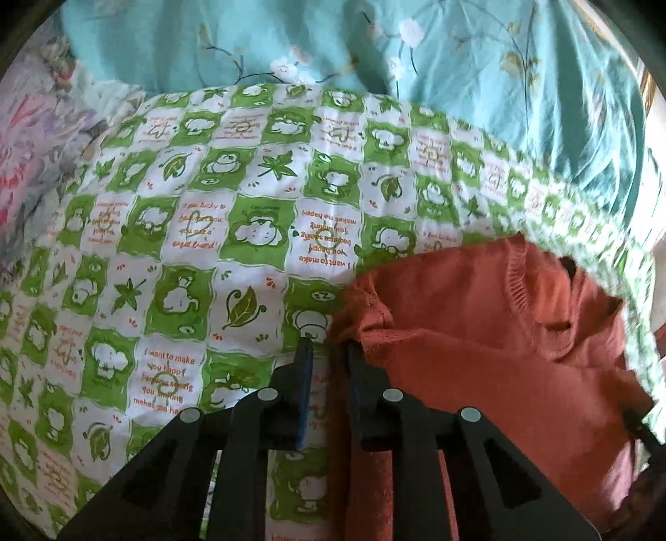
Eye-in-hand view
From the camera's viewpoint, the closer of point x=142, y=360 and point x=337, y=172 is point x=142, y=360.
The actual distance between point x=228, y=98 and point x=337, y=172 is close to 0.14 m.
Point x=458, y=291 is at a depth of 0.15 m.
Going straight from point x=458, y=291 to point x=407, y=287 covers 0.04 m.
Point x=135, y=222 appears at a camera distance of 0.15 m.
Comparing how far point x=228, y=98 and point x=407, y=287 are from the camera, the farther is point x=228, y=98.
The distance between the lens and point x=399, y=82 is 0.20 m.
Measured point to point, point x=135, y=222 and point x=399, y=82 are 0.27 m apart.
